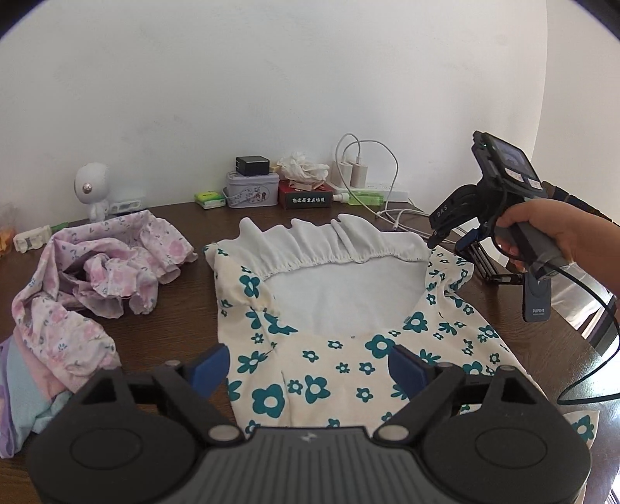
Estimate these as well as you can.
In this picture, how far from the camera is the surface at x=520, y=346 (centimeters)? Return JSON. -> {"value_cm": 29.8}
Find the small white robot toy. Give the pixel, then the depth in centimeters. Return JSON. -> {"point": [90, 190], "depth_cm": 38.9}
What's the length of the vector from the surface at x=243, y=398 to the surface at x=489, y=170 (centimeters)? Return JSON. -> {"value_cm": 32.1}
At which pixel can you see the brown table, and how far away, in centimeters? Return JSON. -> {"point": [186, 310], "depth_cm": 29.9}
